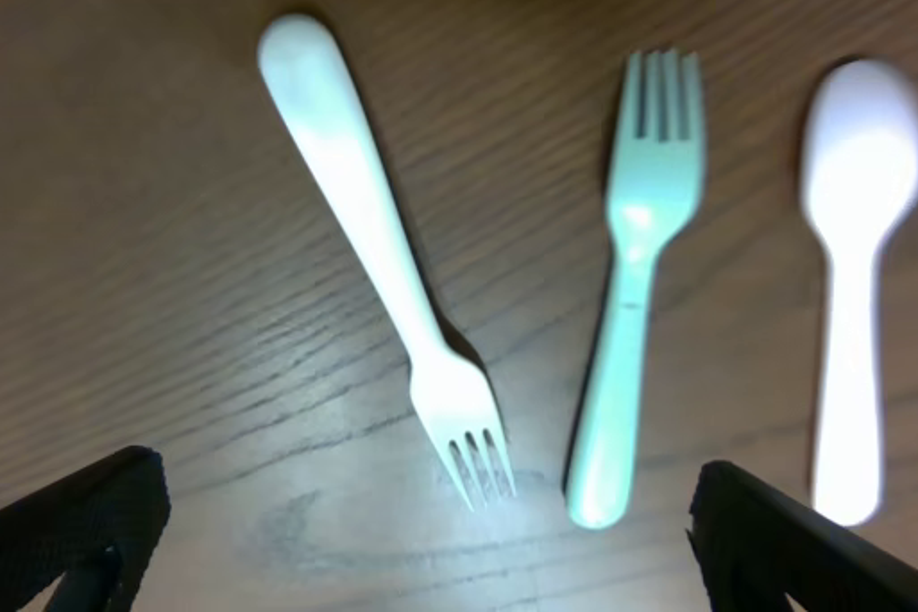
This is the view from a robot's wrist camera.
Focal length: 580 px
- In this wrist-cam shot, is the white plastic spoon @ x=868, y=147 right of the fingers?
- yes
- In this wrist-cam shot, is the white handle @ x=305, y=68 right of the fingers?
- no
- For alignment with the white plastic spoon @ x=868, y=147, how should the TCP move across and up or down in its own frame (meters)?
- Move 0.125 meters right and 0.040 meters up.
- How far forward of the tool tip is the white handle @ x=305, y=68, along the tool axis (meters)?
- 0.097 meters or so.
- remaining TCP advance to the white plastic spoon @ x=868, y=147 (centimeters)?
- Roughly 9.3 centimeters ahead of the tips.
